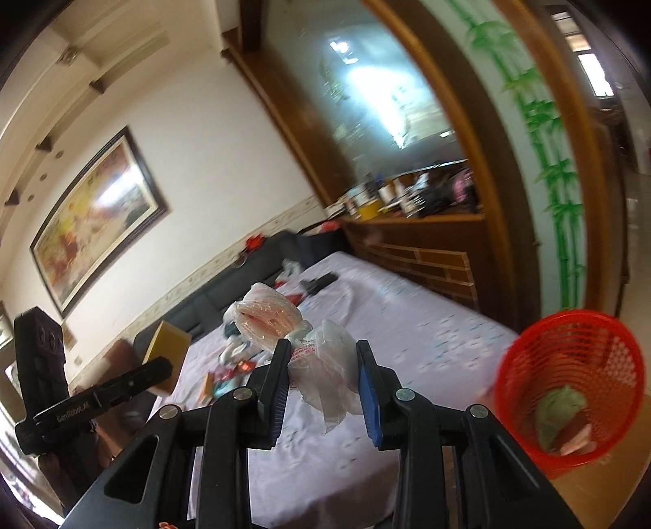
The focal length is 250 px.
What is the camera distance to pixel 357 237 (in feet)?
4.382

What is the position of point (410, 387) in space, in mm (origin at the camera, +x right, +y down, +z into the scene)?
(129, 152, 320)

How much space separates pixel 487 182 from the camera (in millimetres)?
389

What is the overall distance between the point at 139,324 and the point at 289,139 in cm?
208.6

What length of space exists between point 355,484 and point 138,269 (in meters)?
2.328

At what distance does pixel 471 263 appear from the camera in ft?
1.908

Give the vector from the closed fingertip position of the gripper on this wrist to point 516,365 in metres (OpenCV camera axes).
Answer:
(0.243, 0.068, 0.099)

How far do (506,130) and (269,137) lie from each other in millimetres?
1892

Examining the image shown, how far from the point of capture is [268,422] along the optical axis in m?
0.068

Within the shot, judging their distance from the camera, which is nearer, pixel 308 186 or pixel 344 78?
pixel 344 78

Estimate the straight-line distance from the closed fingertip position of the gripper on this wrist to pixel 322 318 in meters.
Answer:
0.522

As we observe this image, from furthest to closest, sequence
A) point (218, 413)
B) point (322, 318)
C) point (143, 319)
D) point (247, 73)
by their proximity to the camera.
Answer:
point (143, 319), point (247, 73), point (322, 318), point (218, 413)

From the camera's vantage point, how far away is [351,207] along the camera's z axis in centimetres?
119.0

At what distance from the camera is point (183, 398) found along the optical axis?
0.627m

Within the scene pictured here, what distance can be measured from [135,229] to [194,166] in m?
0.758

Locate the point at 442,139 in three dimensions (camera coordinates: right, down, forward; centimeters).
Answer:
(35.2, -41.0, 57.2)

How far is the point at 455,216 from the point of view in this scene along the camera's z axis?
537 millimetres

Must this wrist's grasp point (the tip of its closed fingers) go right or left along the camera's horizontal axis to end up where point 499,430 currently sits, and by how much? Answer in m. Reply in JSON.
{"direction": "right", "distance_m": 0.053}

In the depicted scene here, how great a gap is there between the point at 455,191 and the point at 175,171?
2080 mm

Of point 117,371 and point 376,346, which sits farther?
point 117,371

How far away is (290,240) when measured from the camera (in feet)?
6.059

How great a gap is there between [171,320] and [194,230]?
769 millimetres

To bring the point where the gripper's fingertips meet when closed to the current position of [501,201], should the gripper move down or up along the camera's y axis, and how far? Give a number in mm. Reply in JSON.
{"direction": "up", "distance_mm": 204}

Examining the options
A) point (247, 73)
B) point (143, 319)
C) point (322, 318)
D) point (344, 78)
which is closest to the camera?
point (322, 318)

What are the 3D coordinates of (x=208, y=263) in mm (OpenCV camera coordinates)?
(-949, -154, 1959)

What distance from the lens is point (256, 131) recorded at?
5.821ft
